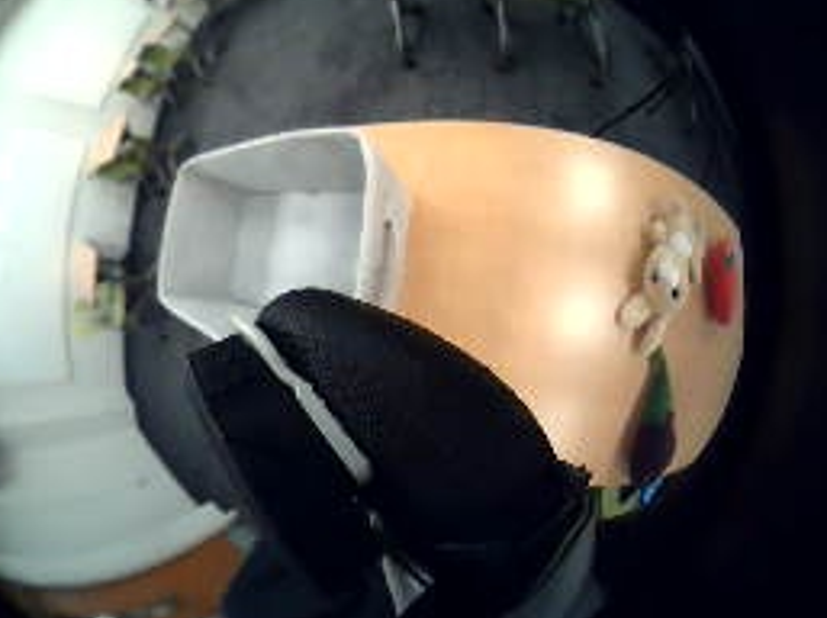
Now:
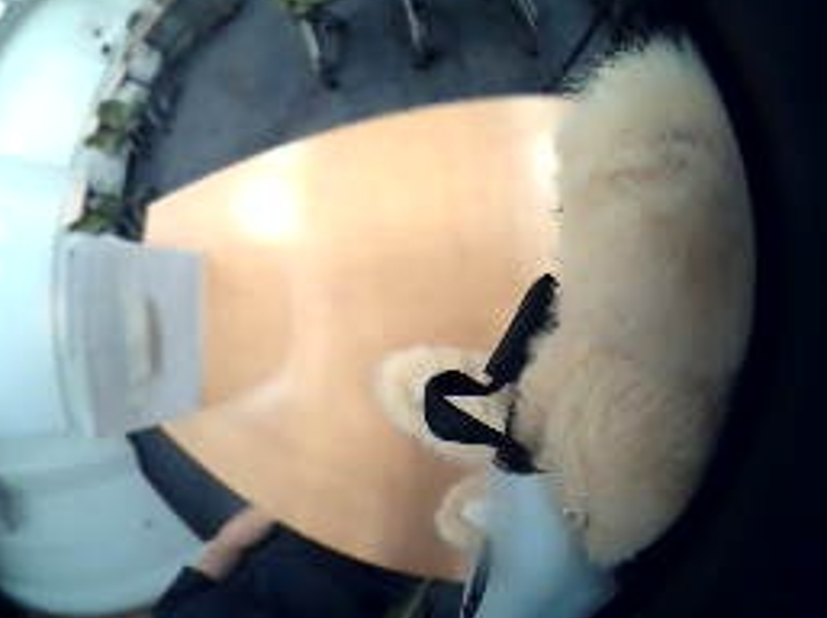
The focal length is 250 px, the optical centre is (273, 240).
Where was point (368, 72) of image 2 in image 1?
[445, 63]
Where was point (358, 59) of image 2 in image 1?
[437, 47]
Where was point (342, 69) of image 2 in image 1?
[420, 52]
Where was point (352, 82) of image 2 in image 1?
[430, 67]
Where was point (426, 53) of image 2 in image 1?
[506, 59]
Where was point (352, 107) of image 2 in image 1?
[429, 91]
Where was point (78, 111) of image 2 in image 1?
[112, 55]
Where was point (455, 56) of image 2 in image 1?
[530, 68]
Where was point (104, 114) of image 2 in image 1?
[144, 59]
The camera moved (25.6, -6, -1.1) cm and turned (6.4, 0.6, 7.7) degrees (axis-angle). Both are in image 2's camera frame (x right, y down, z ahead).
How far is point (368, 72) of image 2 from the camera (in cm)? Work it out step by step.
In image 1: (445, 63)
Lens distortion: too large to triangulate
Depth by eye ≈ 100.0 cm
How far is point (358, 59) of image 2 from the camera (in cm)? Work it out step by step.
In image 1: (437, 47)
Lens distortion: too large to triangulate
Depth by eye ≈ 103.8 cm
